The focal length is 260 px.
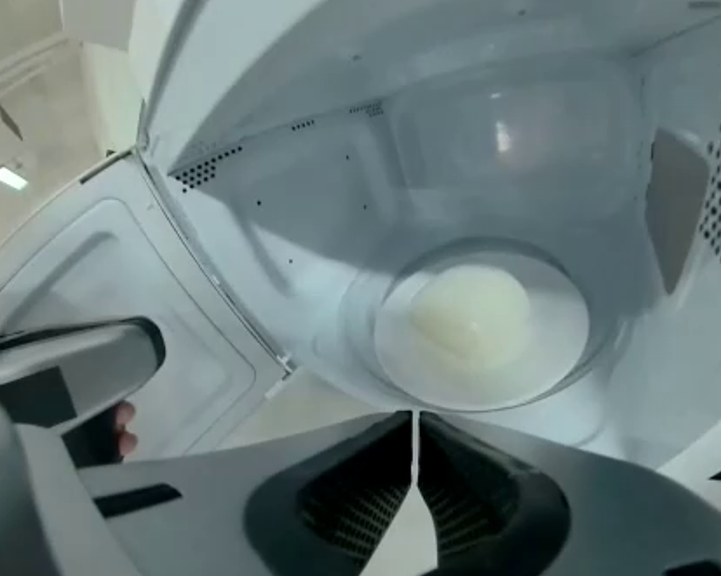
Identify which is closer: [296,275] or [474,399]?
[474,399]

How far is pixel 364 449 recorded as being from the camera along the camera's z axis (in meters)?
0.08

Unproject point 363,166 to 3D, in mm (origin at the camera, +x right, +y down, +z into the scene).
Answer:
(-1, -152, 315)

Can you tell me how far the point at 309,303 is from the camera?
0.28 metres

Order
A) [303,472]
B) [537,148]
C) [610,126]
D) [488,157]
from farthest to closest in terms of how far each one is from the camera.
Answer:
[488,157], [537,148], [610,126], [303,472]

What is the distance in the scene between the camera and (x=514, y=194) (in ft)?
0.83

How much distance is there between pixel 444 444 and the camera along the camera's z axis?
0.270 feet

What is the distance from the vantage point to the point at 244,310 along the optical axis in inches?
9.30

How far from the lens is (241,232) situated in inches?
8.51

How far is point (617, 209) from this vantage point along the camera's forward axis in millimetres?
174

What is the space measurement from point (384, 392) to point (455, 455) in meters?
0.11

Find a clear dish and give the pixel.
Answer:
[556,359]

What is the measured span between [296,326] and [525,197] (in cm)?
28.2

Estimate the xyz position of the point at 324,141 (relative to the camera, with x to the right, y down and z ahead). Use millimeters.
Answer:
(-43, -154, 264)

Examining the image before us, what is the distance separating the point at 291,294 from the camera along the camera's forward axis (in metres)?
0.26

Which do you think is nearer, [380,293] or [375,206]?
[380,293]

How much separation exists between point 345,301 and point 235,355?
0.12m

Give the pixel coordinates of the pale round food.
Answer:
(469,314)

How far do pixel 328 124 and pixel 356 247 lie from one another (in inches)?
5.67
